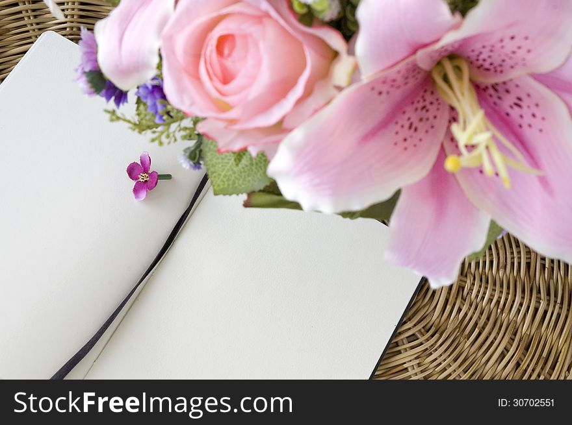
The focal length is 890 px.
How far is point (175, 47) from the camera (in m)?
0.276
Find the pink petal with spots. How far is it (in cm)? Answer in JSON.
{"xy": [364, 143], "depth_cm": 27.4}
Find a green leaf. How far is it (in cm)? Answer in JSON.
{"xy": [281, 202], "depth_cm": 33.6}
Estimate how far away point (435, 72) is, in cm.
27.8
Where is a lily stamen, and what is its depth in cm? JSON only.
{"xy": [474, 126], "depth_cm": 25.5}
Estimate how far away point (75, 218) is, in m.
0.470
